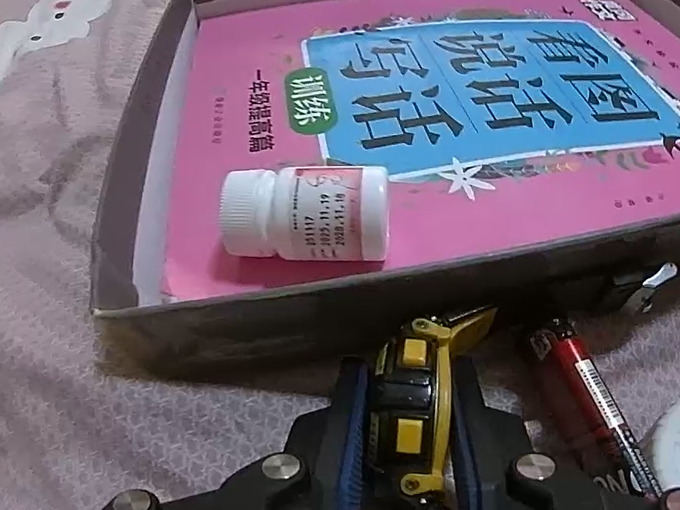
Q: Would a 4 cm slot accommodate the white pill bottle widthwise?
Options: No | Yes
A: Yes
Q: Distance of the white pill bottle from the lens?
Options: 27.7 cm | 2.7 cm | 12.7 cm | 5.8 cm
A: 12.7 cm
Q: Actual length of the white pill bottle, please.
Options: 4.7 cm | 2.3 cm
A: 4.7 cm
